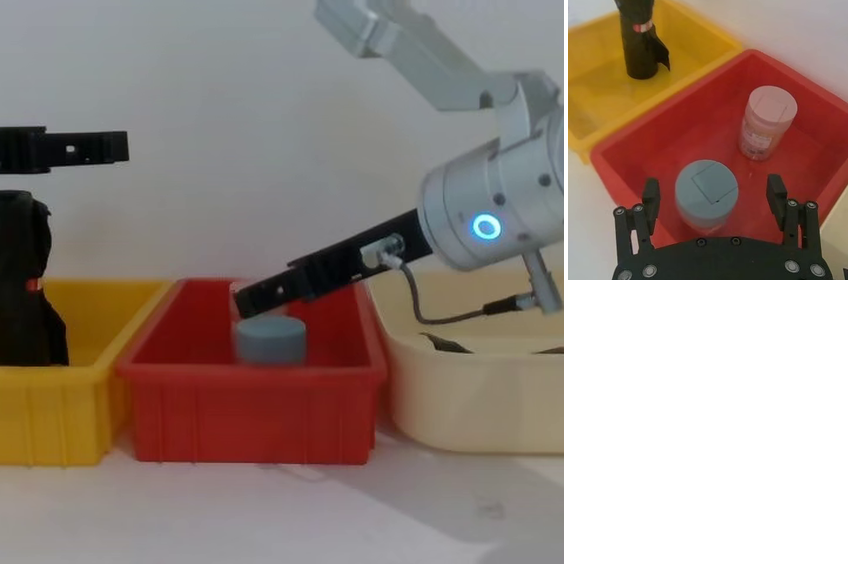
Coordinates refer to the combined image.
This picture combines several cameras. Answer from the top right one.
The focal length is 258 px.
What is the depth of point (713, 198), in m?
0.193
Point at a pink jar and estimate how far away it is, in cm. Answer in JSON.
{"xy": [767, 124], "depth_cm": 25.0}
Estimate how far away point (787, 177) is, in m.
0.299
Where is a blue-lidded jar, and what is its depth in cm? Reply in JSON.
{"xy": [706, 193], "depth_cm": 19.4}
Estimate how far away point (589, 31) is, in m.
0.344
